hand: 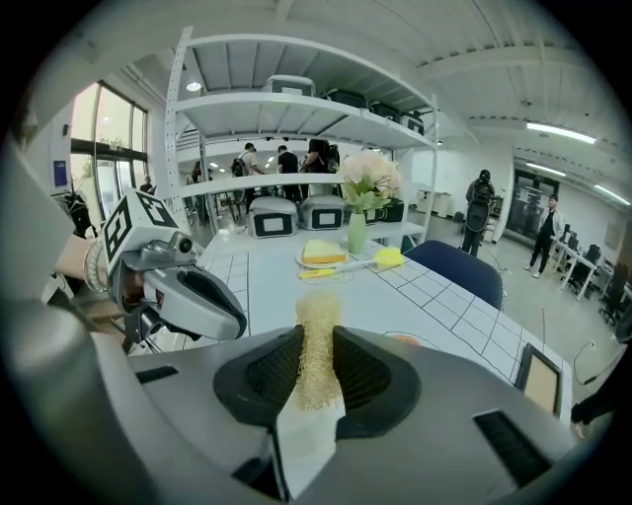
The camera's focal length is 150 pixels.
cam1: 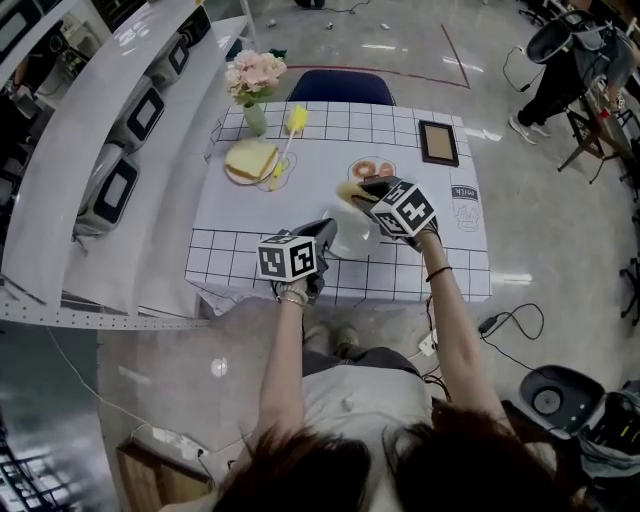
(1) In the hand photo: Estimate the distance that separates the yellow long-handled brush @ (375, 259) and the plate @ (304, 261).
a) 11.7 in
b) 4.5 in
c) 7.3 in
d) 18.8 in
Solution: c)
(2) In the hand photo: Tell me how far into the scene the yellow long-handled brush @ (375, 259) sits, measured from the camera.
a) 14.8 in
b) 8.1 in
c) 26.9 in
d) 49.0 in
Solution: a)
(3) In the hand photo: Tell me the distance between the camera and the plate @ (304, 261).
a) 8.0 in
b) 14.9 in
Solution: b)
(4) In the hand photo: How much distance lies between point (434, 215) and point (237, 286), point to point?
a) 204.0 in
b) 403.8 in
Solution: a)
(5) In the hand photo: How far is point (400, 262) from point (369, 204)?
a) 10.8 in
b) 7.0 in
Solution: b)
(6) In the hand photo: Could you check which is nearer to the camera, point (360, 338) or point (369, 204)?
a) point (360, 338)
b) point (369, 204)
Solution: a)
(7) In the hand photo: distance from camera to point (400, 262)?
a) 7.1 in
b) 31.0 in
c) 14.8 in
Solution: c)
